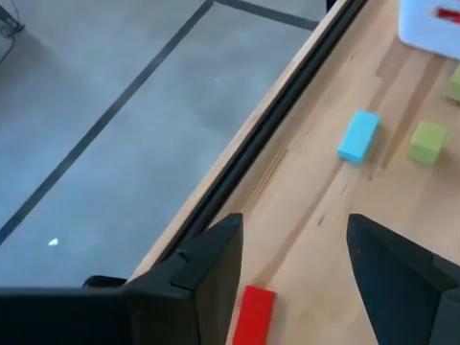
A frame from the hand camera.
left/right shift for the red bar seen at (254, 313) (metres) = 0.028 to the left
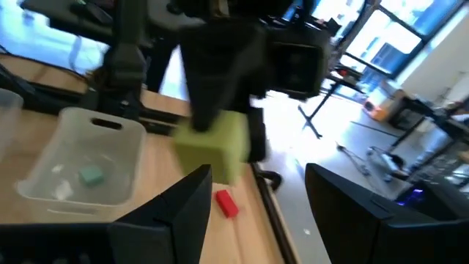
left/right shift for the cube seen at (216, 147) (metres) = 0.022 to the left
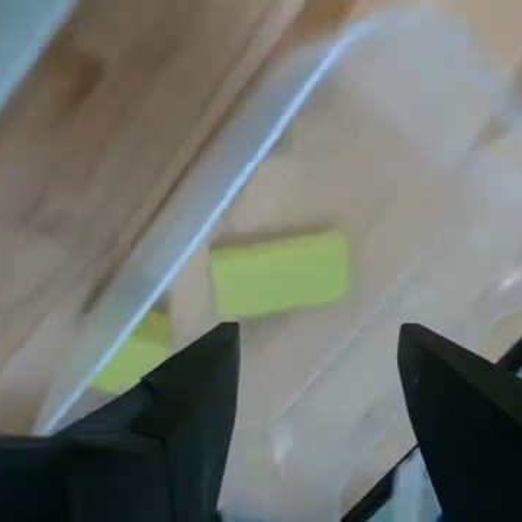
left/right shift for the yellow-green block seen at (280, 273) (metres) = 0.012 to the left
